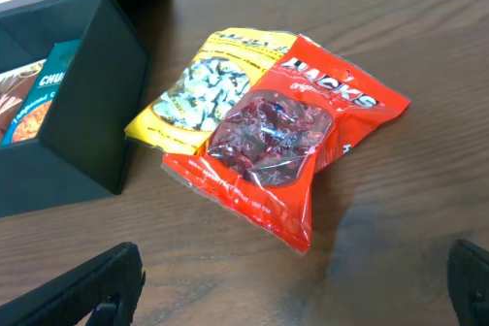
sideways and vertical correction to aim the gripper at the yellow pack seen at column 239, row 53 (cm)? Roughly is fine.
=> left by 5 cm, up by 3 cm
Does the TCP fall short of the yellow pack after 9.6 cm along its heading?
=> yes
